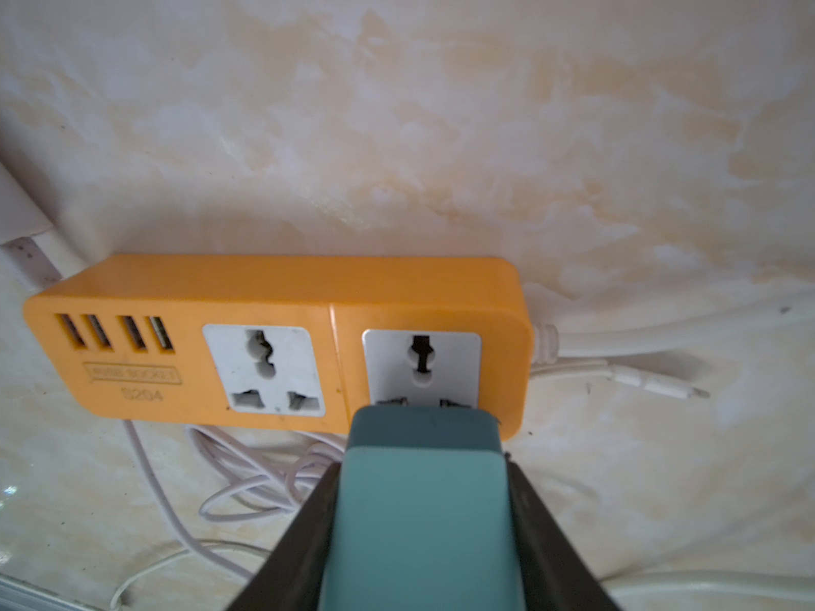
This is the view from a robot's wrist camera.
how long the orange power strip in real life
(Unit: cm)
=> 15.3cm
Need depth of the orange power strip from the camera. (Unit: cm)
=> 9.8cm
